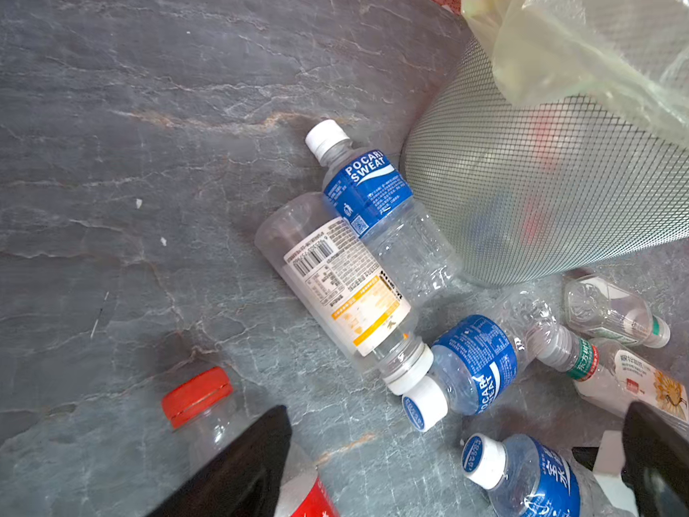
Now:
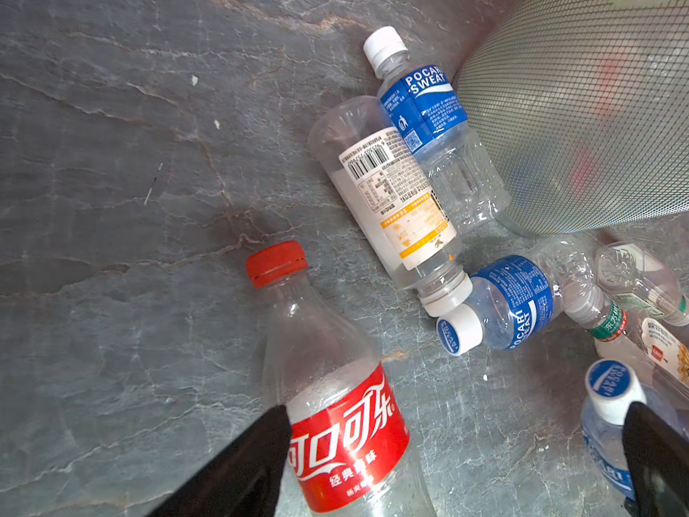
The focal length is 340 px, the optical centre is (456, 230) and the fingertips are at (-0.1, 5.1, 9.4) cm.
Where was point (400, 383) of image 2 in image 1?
[371, 467]
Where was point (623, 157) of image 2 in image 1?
[569, 206]
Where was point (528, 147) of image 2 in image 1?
[479, 206]
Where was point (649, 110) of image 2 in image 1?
[588, 161]
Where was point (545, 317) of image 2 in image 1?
[510, 375]
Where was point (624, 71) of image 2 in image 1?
[559, 128]
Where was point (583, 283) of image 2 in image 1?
[546, 331]
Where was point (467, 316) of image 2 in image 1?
[429, 389]
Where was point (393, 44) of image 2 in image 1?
[333, 136]
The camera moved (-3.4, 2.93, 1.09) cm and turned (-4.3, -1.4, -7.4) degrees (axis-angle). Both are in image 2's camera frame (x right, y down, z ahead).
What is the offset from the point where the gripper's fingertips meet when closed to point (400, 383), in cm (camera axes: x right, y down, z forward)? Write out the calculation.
Match in image 1: (371, 467)
Lens distortion: small
With the camera's turn undone = (371, 467) rotated by (4.3, 1.4, 7.4) degrees = (357, 418)
Shift in x = 357 - 400 = -43 px
Pixels from centre = 357 - 456 = -99 px
Depth = (focal length × move right - pixels from centre × move ahead) / shift = (340 × (-3.4) - (-99) × 1.09) / (-43) = (-1156 - (-107.91)) / (-43) = -1048.09 / (-43) = 24.4 cm
Right of the camera ≈ -4.1 cm
Down from the camera ≈ 10.3 cm
From the fingertips = (right, down, depth) - fingertips = (-4.1, 10.3, 24.4) - (-0.1, 5.1, 9.4) = (-4.0, 5.2, 15.0) cm
Would closing now pinch that exact spot? no
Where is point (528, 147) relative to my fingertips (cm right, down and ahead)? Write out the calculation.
Match in image 1: (479, 206)
Lens distortion: small
With the camera's turn undone = (479, 206) rotated by (4.3, 1.4, 7.4) degrees = (492, 184)
Shift in y = 184 - 147 = 37 px
Pixels from centre = 184 - 230 = -46 px
Depth = (focal length × move down - pixels from centre × move ahead) / shift = (340 × 2.93 - (-46) × 1.09) / 37 = (996.2 - (-50.14)) / 37 = 1046.34 / 37 = 28.3 cm
Right of the camera ≈ 6.0 cm
Down from the camera ≈ -6.5 cm
From the fingertips = (right, down, depth) - fingertips = (6.0, -6.5, 28.3) - (-0.1, 5.1, 9.4) = (6.1, -11.6, 18.9) cm
Would closing now pinch that exact spot? no
